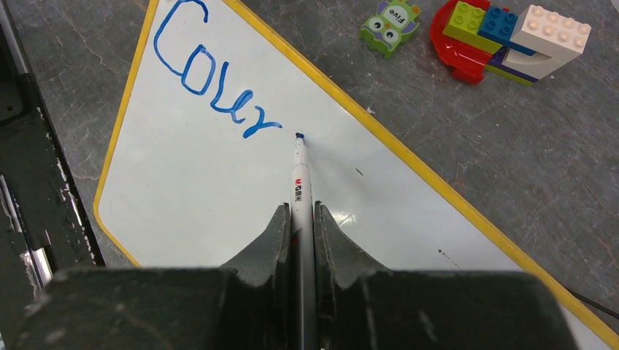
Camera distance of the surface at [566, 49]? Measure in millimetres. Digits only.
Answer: 314
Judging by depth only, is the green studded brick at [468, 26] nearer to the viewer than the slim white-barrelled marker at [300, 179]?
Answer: no
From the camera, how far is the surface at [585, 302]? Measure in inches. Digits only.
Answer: 13.8
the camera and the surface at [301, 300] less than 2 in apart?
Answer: no
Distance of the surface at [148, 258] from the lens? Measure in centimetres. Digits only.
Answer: 30.8
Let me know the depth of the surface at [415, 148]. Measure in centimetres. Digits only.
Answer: 37.2
